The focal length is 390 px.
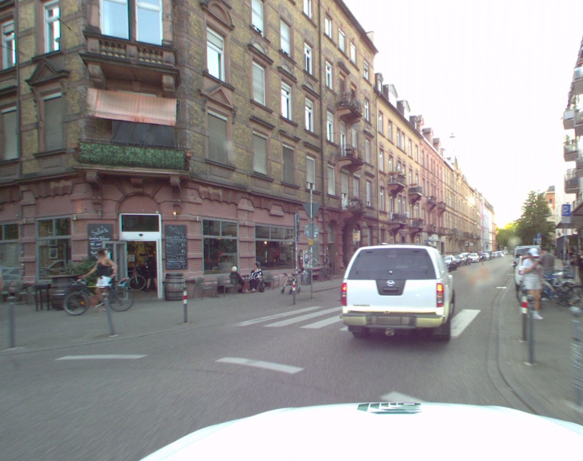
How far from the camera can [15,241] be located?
1790 cm

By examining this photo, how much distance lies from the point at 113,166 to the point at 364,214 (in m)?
18.4

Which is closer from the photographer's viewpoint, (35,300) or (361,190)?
(35,300)

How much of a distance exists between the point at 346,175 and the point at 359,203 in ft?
7.33

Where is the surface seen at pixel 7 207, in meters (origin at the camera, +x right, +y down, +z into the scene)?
(-10.54, -0.81, 18.31)

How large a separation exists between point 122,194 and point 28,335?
6582mm

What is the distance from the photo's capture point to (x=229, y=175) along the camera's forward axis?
17851 millimetres

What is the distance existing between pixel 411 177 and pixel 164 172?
106ft

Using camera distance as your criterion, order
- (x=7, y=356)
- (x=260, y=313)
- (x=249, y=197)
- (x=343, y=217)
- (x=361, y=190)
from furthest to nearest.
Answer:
1. (x=361, y=190)
2. (x=343, y=217)
3. (x=249, y=197)
4. (x=260, y=313)
5. (x=7, y=356)

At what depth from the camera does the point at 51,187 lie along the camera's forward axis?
16.3 m

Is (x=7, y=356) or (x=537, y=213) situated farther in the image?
(x=537, y=213)

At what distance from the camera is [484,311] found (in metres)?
9.44

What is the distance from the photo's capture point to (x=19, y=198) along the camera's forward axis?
58.0ft

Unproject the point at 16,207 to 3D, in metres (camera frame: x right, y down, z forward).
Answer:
(-10.14, -0.79, 18.10)

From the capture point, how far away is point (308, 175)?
23791mm

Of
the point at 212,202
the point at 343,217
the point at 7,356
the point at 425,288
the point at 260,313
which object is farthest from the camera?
the point at 343,217

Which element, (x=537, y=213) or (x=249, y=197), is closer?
(x=249, y=197)

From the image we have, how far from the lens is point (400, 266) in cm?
741

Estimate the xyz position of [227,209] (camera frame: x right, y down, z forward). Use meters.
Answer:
(-2.45, -0.83, 17.71)

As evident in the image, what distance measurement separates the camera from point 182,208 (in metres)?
15.9

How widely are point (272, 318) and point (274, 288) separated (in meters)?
8.97

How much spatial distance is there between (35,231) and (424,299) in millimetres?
15725

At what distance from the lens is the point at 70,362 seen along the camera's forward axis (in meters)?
7.09
